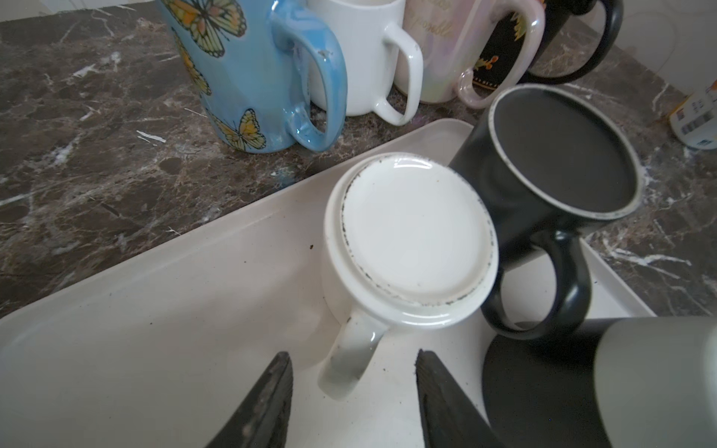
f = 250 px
Operator: Judging by depth only, is the point at x=553, y=173 nearer to the viewer than the point at x=167, y=183?
1: No
2: Yes
Robot: 2
Operator: Which is nearer in depth, the point at x=643, y=67 or the point at x=562, y=192?
1: the point at x=643, y=67
2: the point at x=562, y=192
Robot: 2
Operator: Check the photo: how much farther is the point at x=155, y=255 than the white mug @ x=411, y=232?
1: 0.081m
2: 0.129m
3: 0.052m
Robot: 3
Operator: what is distance of the point at x=435, y=382 to the camera
1: 0.752m
2: 0.074m
3: 0.347m
4: 0.161m
Robot: 2
Operator: Camera-to-point at x=374, y=381 range?
1: 0.155m
2: 0.102m
Robot: 1
